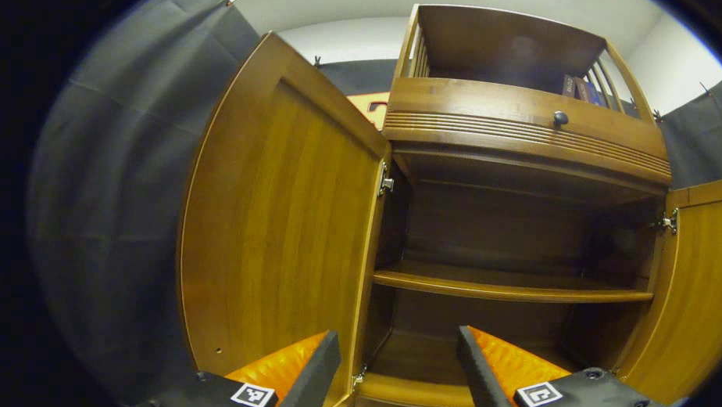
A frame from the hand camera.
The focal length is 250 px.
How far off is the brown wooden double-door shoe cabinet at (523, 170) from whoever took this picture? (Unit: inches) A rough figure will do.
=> Somewhere near 14 inches.
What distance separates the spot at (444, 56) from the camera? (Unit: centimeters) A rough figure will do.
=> The depth is 75 centimeters.
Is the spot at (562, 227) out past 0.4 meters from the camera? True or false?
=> true
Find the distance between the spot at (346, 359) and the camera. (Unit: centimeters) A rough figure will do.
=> Estimated at 31 centimeters.
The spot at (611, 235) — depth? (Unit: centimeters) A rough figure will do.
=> The depth is 40 centimeters.
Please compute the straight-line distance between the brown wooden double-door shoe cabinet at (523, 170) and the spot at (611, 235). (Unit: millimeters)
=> About 400 millimeters.
